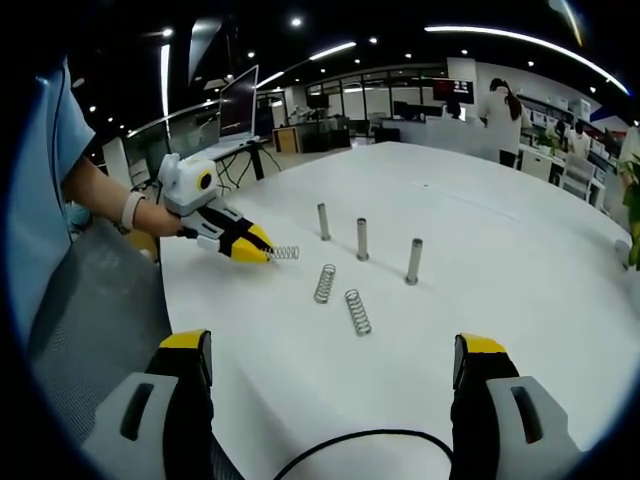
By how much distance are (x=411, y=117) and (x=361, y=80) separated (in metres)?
1.795

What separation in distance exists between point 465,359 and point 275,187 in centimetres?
59.8

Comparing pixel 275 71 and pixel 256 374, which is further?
pixel 275 71

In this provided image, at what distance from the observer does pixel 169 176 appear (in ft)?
0.648

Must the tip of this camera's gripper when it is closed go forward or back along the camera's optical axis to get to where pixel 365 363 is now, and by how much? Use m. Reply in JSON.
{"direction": "forward", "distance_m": 0.041}

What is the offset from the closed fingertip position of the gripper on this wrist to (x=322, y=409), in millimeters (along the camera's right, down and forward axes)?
(-9, 72, 9)

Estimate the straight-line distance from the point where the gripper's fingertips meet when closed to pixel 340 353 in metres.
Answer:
0.066

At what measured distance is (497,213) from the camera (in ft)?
1.139

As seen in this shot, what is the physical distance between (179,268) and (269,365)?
267mm

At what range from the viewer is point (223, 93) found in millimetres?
615

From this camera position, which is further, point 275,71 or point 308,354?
point 275,71

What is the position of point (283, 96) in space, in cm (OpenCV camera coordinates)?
(-130.8, -428.6, 493.5)

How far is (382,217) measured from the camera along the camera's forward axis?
0.373 m

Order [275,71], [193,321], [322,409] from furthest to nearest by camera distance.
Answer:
[275,71] > [193,321] > [322,409]

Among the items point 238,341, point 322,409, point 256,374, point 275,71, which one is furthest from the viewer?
point 275,71

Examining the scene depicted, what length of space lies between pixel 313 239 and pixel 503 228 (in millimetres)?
360

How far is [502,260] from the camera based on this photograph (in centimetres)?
24.0

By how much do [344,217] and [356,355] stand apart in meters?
0.261

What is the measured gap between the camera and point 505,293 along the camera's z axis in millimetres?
193

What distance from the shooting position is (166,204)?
0.224m

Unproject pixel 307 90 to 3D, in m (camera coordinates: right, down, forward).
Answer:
(-0.616, -4.459, 4.924)

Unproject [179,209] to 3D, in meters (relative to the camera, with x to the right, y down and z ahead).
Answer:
(-0.192, -0.046, 0.222)

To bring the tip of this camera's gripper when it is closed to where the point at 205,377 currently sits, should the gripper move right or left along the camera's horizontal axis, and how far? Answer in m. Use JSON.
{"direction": "left", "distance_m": 0.058}

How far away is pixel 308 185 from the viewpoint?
0.558 meters

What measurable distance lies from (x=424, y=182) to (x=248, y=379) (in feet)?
1.848

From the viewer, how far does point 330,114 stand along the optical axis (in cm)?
517.6

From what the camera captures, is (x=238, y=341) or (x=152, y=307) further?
(x=152, y=307)
